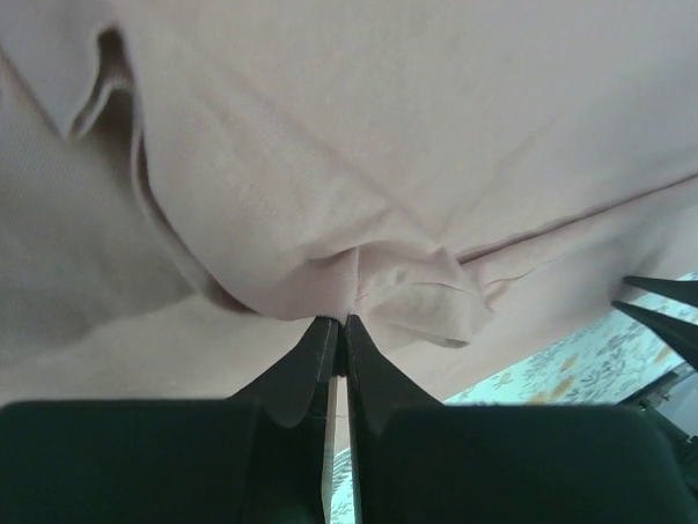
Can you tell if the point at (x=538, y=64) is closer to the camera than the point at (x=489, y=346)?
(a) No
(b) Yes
(b) Yes
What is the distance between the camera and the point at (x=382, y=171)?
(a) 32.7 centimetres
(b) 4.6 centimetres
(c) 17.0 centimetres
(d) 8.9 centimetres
(c) 17.0 centimetres
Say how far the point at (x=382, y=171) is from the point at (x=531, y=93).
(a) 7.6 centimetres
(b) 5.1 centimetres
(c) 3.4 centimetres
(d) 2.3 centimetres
(a) 7.6 centimetres
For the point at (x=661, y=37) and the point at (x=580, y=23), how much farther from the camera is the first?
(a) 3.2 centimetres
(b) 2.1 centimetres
(a) 3.2 centimetres
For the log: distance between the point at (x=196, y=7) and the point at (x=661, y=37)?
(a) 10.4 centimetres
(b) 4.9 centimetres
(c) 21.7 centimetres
(c) 21.7 centimetres
